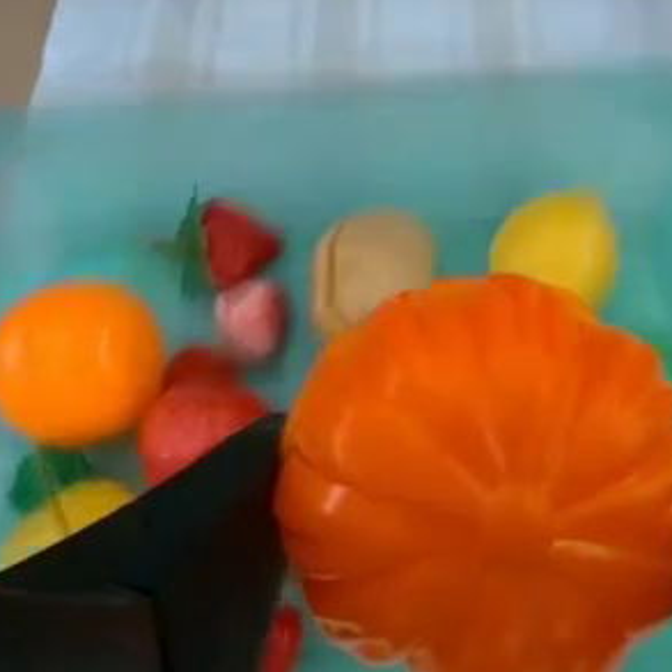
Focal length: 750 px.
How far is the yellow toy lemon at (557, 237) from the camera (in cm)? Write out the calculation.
Real size ~ 4.1 cm
Edge pixels: (504, 217), (617, 261)
Apparent size = sqrt((617 - 504)**2 + (261 - 217)**2) = 121 px
Depth = focal length * real size / apparent size = 750 * 4.1 / 121 = 25.4 cm
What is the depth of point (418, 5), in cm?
35.2
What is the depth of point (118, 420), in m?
0.234
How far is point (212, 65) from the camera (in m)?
0.339
